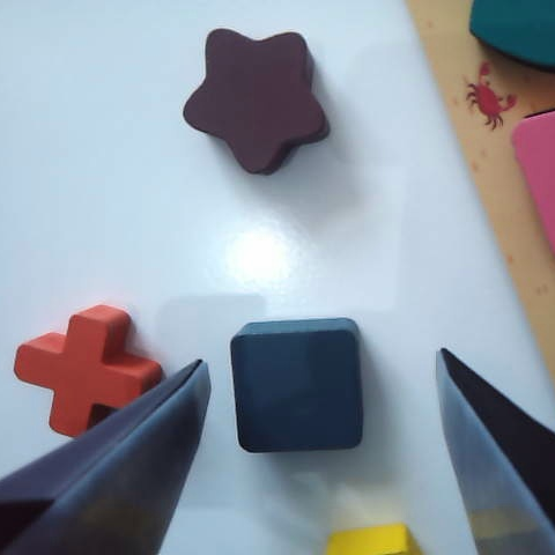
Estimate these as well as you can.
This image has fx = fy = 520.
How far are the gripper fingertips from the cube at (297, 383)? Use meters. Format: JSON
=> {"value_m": 0.007}
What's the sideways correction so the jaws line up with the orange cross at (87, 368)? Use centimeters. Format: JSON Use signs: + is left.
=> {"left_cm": 6.0}
